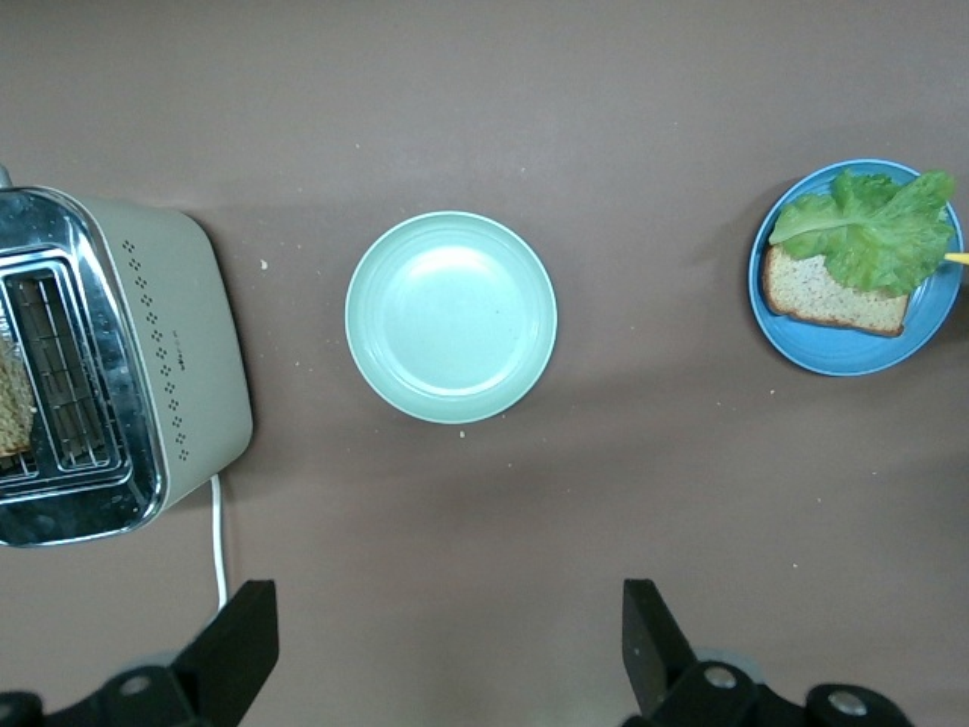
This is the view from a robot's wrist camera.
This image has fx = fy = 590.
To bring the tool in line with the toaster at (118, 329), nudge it left.
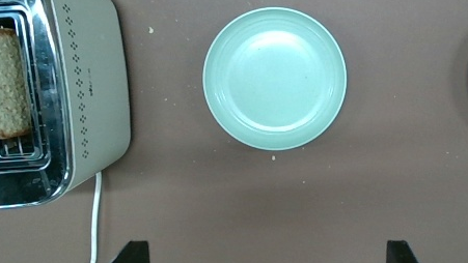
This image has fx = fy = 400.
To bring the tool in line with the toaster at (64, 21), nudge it left.
